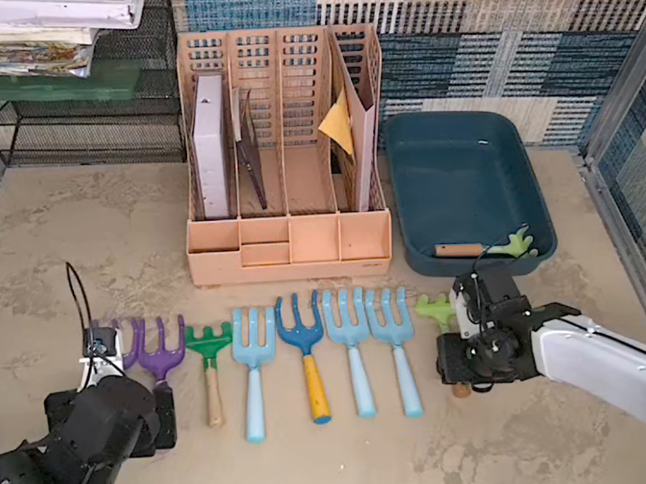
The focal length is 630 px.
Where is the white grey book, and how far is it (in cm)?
(210, 127), 98.4 cm
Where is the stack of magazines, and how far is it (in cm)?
(7, 50), 83.9 cm
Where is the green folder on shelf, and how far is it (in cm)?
(104, 81), 103.2 cm
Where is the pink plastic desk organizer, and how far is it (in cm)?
(270, 137), 122.3 cm
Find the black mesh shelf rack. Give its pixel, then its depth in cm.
(128, 100), 96.8 cm
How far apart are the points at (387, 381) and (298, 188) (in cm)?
42.5
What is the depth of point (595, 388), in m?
0.585
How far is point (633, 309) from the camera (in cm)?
102.7
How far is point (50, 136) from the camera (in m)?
1.224
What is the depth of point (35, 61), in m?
0.823
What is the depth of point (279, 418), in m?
0.898
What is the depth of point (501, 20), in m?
1.064
